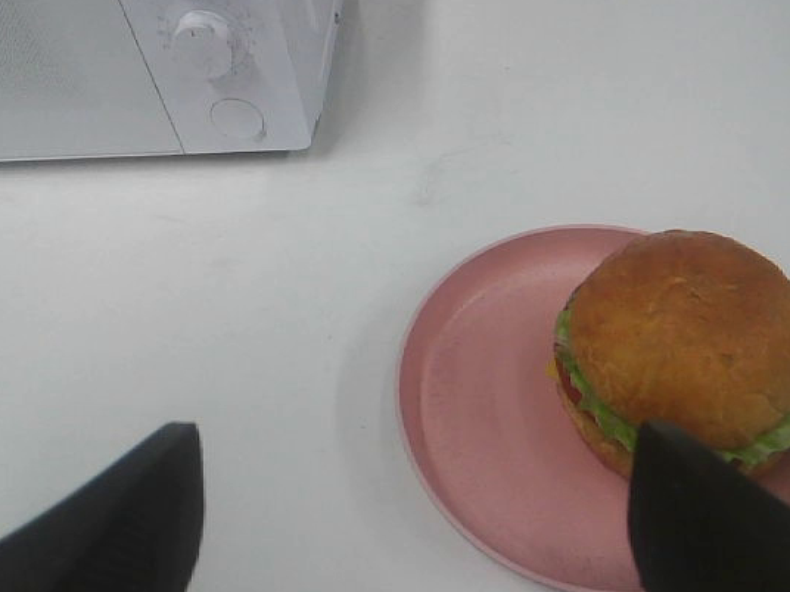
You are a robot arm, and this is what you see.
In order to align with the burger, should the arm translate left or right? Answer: right
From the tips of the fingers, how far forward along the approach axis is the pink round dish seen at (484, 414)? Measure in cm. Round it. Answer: about 24 cm
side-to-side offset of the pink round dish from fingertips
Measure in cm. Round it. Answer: right: 4 cm
